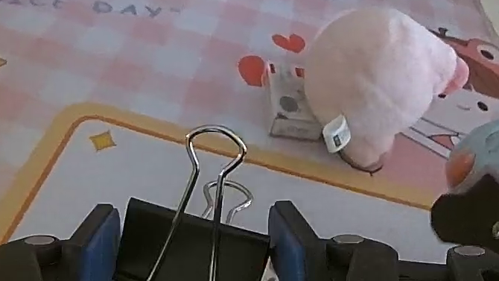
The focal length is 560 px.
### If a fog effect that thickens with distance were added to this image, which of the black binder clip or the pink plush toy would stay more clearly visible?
the black binder clip

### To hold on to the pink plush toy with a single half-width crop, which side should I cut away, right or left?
left

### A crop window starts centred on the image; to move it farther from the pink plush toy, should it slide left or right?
left

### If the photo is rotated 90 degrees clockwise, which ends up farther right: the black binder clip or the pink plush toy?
the pink plush toy

